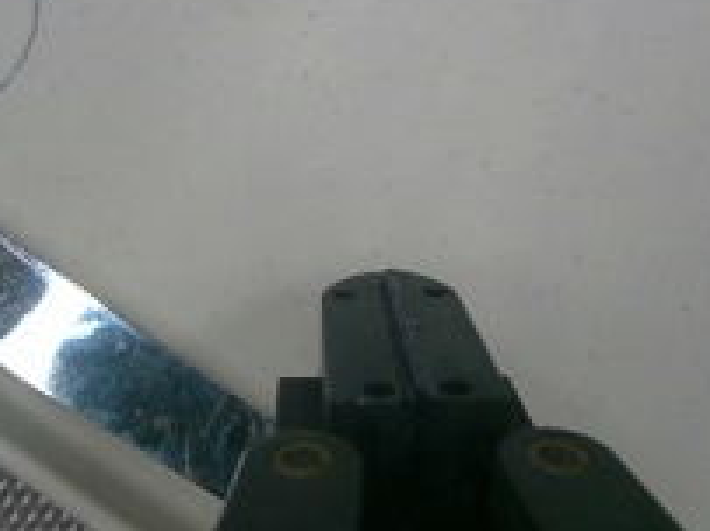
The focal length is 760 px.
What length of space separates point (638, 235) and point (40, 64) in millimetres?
97

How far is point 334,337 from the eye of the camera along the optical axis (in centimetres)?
8.6

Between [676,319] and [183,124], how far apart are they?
0.08 metres

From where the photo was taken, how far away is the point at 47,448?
4.26 inches

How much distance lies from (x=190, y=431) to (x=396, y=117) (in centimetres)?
5.8

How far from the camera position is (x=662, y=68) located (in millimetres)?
128

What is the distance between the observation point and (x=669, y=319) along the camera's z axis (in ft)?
0.40

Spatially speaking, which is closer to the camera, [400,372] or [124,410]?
[400,372]

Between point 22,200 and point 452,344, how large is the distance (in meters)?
0.07

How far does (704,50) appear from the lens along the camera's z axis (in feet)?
0.42

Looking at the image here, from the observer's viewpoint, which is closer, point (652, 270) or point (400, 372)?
point (400, 372)

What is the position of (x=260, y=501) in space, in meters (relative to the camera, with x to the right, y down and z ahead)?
(-0.008, 0.020, 0.064)

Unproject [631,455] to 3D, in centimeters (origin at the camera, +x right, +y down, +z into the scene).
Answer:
(4.3, 2.9, 11.8)

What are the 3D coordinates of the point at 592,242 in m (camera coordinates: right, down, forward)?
(0.037, -0.004, 0.122)

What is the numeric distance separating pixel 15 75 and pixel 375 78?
0.06 m

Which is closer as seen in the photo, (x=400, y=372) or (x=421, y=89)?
(x=400, y=372)

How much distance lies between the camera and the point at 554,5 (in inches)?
5.00

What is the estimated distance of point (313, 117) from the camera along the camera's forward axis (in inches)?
4.69

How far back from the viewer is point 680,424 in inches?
4.71

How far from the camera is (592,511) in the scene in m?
0.06
